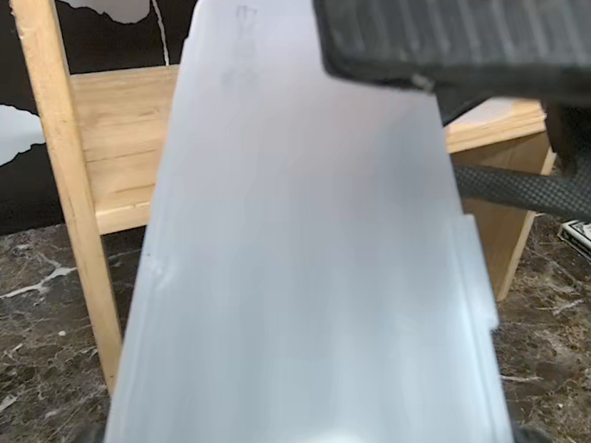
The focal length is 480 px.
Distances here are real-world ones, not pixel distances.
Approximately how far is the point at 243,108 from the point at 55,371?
40.1 cm

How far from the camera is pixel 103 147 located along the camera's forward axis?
319mm

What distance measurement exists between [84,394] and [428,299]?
409mm

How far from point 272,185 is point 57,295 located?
47.3 centimetres

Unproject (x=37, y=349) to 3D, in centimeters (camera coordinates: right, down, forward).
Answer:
(-23.4, 10.7, 46.2)

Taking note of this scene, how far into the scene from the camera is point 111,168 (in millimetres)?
300

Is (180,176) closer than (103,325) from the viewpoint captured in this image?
Yes

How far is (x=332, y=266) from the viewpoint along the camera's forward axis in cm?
9.8

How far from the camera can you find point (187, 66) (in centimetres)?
14.3

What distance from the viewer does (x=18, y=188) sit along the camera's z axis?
1.933 ft

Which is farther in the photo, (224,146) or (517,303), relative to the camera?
(517,303)

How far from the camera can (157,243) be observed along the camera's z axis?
104 mm

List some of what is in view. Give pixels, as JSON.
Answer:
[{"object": "frosted clear pencil case", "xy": [299, 284]}]

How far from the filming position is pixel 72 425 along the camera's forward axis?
406mm

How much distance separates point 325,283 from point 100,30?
21.01 inches

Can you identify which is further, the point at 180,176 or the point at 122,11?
the point at 122,11

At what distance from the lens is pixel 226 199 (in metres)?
0.11

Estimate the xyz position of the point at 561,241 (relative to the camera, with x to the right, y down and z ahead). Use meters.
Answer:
(0.340, 0.023, 0.599)
